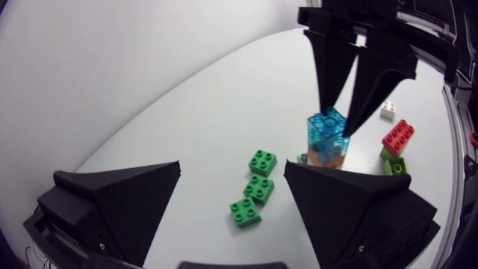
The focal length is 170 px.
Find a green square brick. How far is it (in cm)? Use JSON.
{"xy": [263, 161], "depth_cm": 23.8}
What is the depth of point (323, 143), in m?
0.125
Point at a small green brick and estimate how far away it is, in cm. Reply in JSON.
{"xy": [244, 213], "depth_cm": 18.9}
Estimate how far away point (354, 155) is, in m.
0.205
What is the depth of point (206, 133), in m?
0.366
